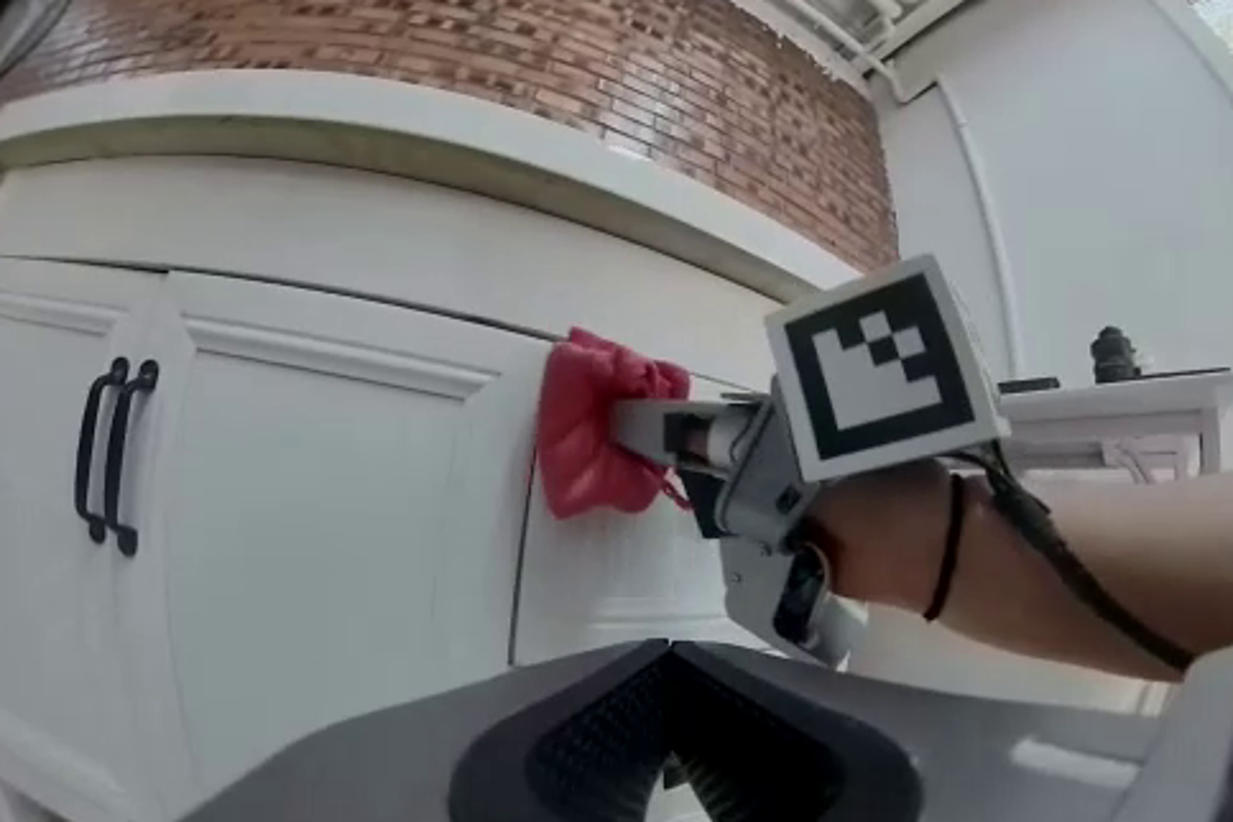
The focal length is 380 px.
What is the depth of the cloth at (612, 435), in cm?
22.9
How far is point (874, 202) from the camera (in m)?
1.153
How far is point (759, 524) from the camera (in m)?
0.152
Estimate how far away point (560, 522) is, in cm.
24.4
